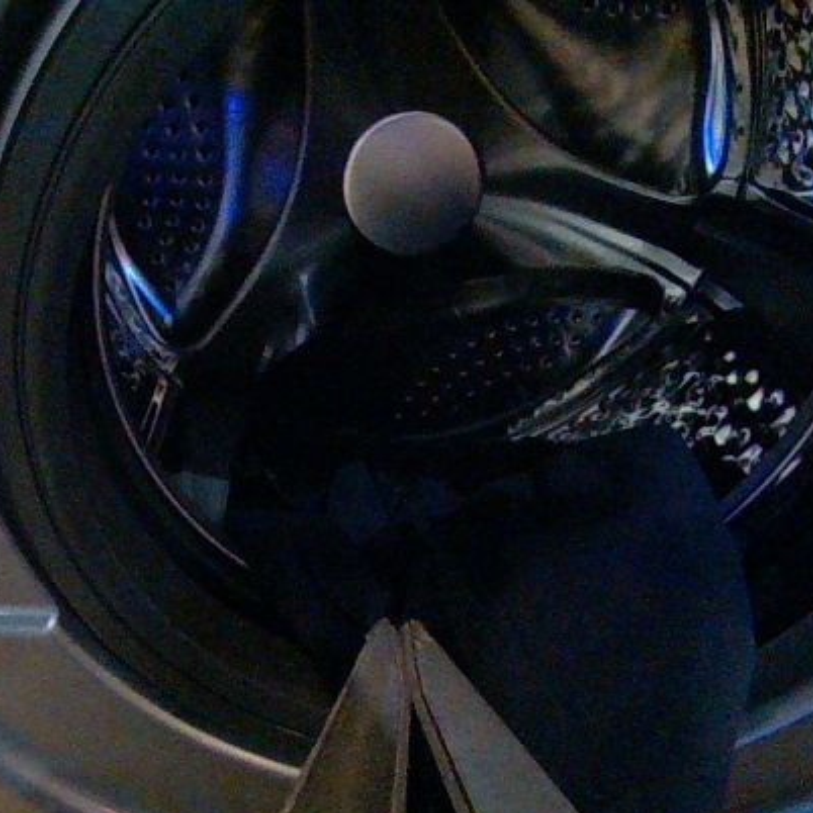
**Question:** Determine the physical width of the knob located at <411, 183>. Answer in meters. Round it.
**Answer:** It measures about 0.11 m.

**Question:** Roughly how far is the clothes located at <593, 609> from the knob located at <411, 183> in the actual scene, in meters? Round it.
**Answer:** Somewhere around 0.43 m.

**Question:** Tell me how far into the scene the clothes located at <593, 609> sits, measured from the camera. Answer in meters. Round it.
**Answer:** The camera is 0.32 m from the clothes located at <593, 609>.

